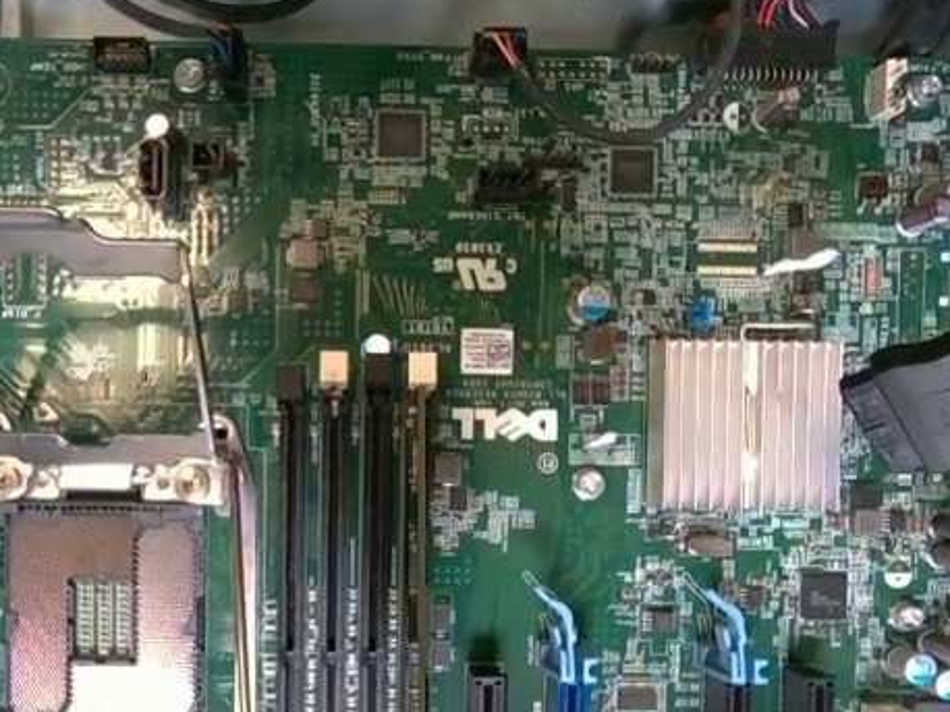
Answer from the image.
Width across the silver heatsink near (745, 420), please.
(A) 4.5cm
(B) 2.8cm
A
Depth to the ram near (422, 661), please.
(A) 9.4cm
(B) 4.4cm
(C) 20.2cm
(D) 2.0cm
C
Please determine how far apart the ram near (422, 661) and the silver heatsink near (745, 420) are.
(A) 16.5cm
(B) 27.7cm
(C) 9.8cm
C
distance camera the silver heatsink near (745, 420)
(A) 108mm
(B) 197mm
B
